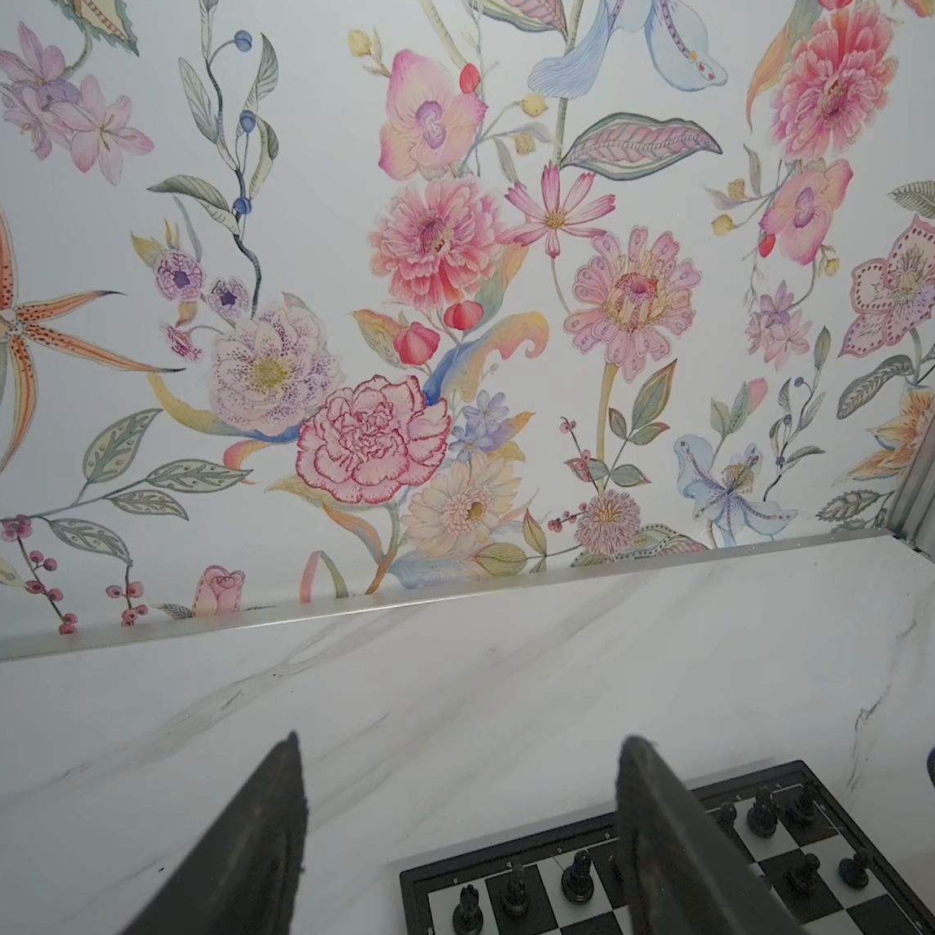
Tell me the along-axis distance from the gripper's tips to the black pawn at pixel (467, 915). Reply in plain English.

Ignoring sideways offset, the black pawn at pixel (467, 915) is ahead of the fingertips along the gripper's pointing direction by 11.1 centimeters.

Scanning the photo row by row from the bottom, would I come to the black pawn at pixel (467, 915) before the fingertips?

Yes.

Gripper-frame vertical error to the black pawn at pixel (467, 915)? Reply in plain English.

For the arm to point straight at the black pawn at pixel (467, 915), its up/down shift in the gripper's own frame is 27.3 centimeters down.

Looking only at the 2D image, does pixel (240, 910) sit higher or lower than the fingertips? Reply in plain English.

Pixel (240, 910) is lower in the 2D image.

